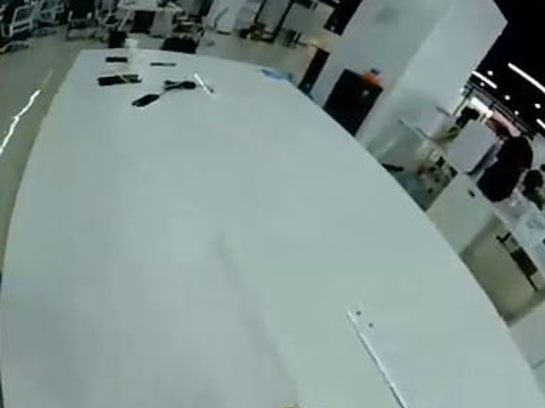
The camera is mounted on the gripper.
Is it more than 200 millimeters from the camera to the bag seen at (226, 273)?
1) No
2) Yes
2) Yes
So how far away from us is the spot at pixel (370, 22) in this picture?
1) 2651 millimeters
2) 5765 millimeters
1) 2651 millimeters
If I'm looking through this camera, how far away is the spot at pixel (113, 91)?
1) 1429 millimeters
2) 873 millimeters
2) 873 millimeters
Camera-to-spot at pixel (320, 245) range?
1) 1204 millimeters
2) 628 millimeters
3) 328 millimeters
2) 628 millimeters
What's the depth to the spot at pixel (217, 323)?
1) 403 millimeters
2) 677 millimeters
1) 403 millimeters
